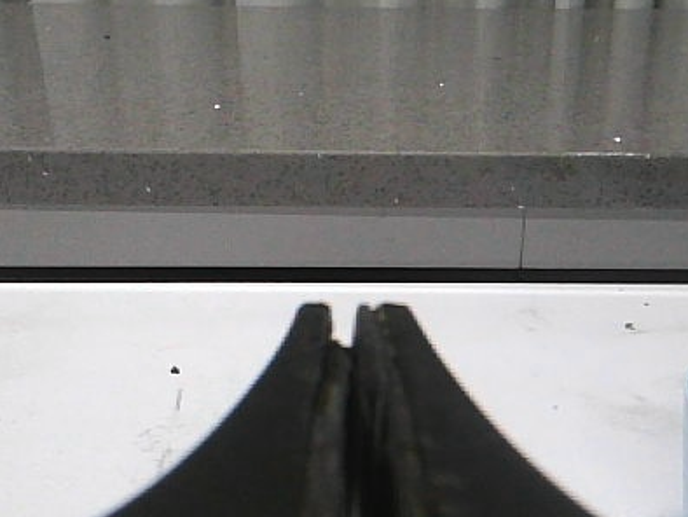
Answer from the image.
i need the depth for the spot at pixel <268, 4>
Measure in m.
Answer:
approx. 1.105 meters
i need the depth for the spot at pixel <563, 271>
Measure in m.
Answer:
approx. 0.609 meters
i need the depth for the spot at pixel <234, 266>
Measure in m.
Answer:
approx. 0.610 meters
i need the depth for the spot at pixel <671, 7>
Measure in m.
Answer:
approx. 1.142 meters
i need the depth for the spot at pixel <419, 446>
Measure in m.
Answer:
approx. 0.084 meters
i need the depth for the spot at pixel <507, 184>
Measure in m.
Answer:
approx. 0.571 meters
